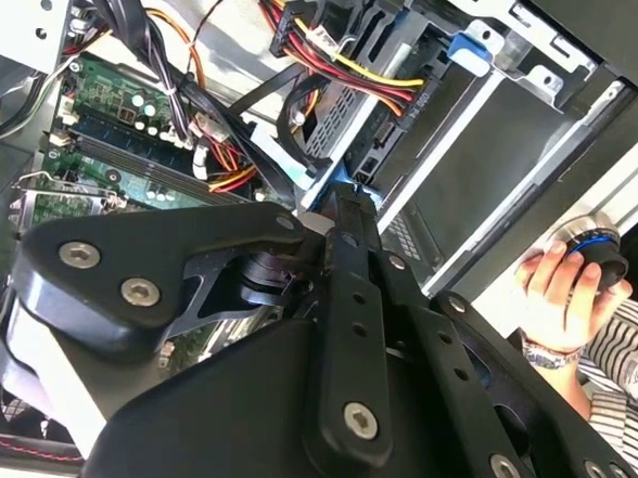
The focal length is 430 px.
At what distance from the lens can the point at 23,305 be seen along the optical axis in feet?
0.220

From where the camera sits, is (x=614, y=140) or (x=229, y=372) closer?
(x=229, y=372)

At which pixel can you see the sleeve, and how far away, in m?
(620, 353), 0.675 m

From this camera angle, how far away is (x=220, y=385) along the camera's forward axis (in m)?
0.065

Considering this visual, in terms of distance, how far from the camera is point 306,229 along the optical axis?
0.123 metres

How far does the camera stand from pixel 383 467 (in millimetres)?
65

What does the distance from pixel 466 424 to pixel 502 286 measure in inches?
18.05

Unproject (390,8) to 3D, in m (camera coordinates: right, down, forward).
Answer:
(0.024, -0.078, 0.143)

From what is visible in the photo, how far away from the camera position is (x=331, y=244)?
0.390 ft

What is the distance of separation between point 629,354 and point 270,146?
73.7 centimetres

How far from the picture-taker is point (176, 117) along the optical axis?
0.257 meters

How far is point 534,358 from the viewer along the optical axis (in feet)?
1.702

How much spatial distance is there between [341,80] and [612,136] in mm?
116

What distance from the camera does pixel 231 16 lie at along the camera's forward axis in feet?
0.951

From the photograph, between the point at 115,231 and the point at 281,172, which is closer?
the point at 115,231

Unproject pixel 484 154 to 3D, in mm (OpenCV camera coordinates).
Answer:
(99, -51, 258)

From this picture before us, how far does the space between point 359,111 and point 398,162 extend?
30 millimetres

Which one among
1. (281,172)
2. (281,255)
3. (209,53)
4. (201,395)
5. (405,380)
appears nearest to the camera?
(201,395)

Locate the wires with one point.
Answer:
(347,73)
